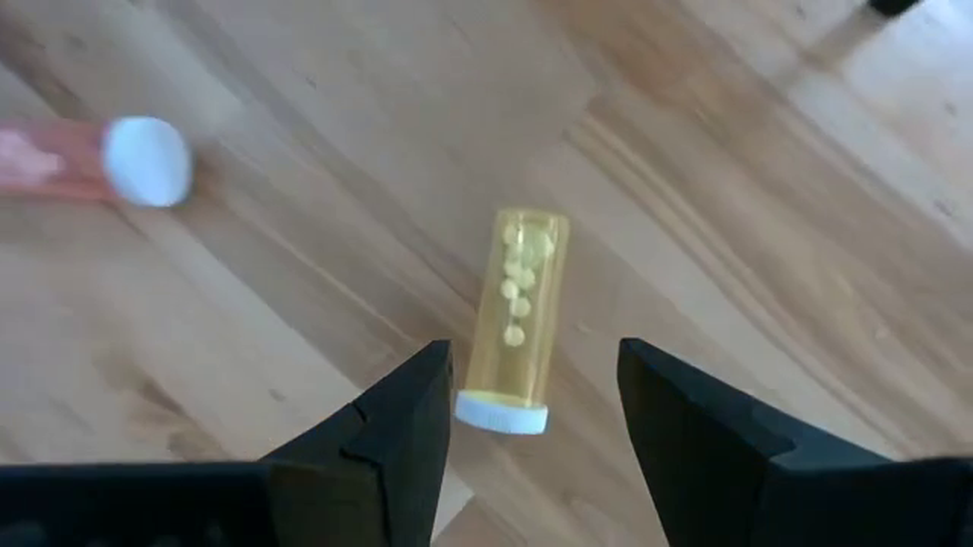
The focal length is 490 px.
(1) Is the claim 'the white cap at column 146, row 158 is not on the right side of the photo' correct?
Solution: yes
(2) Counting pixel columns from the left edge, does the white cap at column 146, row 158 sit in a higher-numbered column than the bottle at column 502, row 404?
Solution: no
